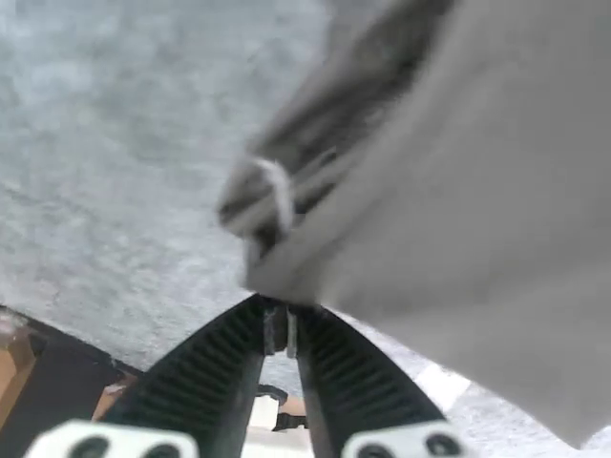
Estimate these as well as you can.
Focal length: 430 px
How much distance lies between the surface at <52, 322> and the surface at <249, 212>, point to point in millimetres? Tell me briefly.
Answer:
About 133 mm, straight-line.
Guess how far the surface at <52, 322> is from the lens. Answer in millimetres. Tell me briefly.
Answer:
I'd estimate 202 mm.
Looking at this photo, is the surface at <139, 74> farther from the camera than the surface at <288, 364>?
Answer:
No.
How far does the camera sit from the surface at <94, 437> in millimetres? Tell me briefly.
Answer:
About 72 mm from the camera.
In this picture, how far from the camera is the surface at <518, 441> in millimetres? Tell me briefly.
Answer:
272 mm from the camera.
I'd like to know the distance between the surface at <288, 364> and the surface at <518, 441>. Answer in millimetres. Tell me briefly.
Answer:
Estimated: 166 mm.
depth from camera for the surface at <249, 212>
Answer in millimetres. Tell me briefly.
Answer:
Looks like 133 mm.
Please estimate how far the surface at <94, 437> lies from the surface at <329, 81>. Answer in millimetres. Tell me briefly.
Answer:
That's roughly 89 mm.
